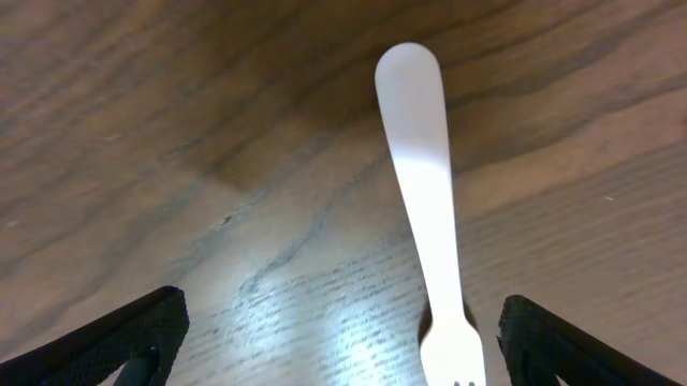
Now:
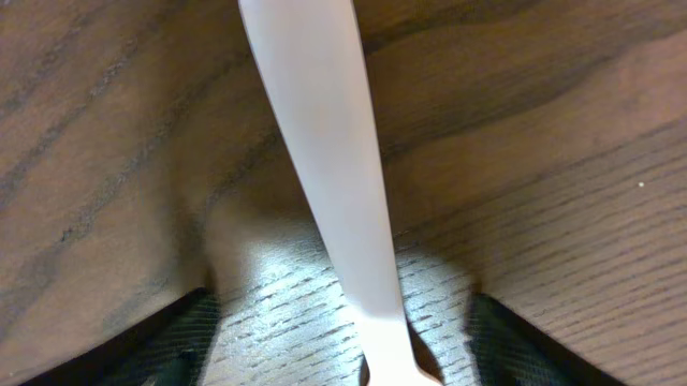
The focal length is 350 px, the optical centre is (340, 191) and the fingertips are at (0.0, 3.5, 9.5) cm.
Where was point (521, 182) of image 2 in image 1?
[533, 195]
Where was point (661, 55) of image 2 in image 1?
[618, 120]
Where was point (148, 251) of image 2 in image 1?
[282, 234]
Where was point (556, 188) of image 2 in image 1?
[556, 199]
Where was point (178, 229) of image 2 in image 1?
[306, 219]
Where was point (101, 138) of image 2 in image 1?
[265, 156]
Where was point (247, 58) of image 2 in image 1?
[370, 107]
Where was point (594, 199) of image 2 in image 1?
[579, 208]
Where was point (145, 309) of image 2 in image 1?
[271, 276]
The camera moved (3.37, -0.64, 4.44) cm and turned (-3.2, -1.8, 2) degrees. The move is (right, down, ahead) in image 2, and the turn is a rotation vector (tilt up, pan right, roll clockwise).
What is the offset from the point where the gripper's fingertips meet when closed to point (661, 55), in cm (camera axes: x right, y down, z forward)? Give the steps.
In image 1: (618, 120)
Lens distortion: small
With the camera's turn undone = (618, 120) rotated by (3.2, 1.8, -2) degrees = (637, 87)
Disparity in y = 87 - 55 = 32 px
Pixels from centre = 87 - 191 = -104 px
Depth = (focal length × move down - pixels from centre × move ahead) / disparity = (350 × (-0.64) - (-104) × 4.44) / 32 = (-224 - (-461.76)) / 32 = 237.76 / 32 = 7.4 cm
Right of the camera = (x - centre x) × depth / focal length = (661 - 340) × 7.4 / 350 = 6.8 cm
Down from the camera = (y - centre y) × depth / focal length = (55 - 191) × 7.4 / 350 = -2.9 cm
From the fingertips = (right, down, depth) - fingertips = (6.8, -2.9, 7.4) - (0.0, 3.5, 9.5) = (6.8, -6.4, -2.1) cm
Between the fingers? no
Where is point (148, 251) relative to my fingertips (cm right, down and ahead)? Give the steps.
In image 1: (282, 234)
Lens distortion: small
With the camera's turn undone = (282, 234) rotated by (3.2, 1.8, -2) degrees = (295, 216)
Disparity in x = 295 - 148 = 147 px
Pixels from centre = 295 - 340 = -45 px
Depth = (focal length × move right - pixels from centre × move ahead) / disparity = (350 × 3.37 - (-45) × 4.44) / 147 = (1179.5 - (-199.8)) / 147 = 1379.3 / 147 = 9.4 cm
Right of the camera = (x - centre x) × depth / focal length = (148 - 340) × 9.4 / 350 = -5.2 cm
Down from the camera = (y - centre y) × depth / focal length = (251 - 191) × 9.4 / 350 = 1.6 cm
From the fingertips = (right, down, depth) - fingertips = (-5.2, 1.6, 9.4) - (0.0, 3.5, 9.5) = (-5.2, -1.9, -0.1) cm
Between the fingers? no
